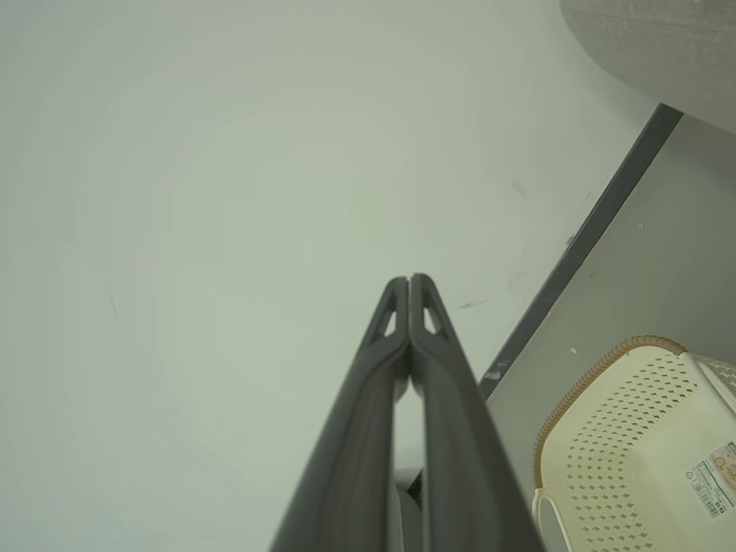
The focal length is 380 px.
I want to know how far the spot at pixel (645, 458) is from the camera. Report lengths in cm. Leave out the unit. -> 48.5
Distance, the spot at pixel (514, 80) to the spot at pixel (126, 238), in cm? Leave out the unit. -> 59.3
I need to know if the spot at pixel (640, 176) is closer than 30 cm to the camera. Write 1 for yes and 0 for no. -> 0
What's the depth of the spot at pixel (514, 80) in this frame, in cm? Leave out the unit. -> 48.5
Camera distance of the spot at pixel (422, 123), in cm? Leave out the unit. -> 52.3
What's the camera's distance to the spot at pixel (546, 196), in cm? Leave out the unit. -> 61.0
